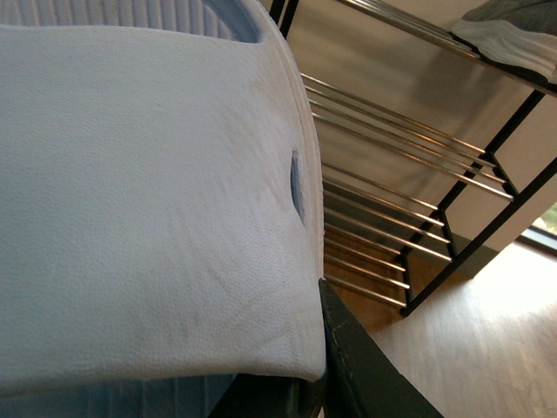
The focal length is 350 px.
Operator: Order the white sole at (x=513, y=30) and the spot at (x=276, y=364) by distance to the camera: which is closest?
Robot: The spot at (x=276, y=364), by the look of it.
Operator: Next: the spot at (x=107, y=104) or the spot at (x=490, y=388), which is closer to the camera?
Robot: That would be the spot at (x=107, y=104).
Operator: Could you work out the distance between the spot at (x=79, y=112) and the white sole at (x=513, y=30)? A rough figure will do.
Robot: I'd say 52 centimetres.
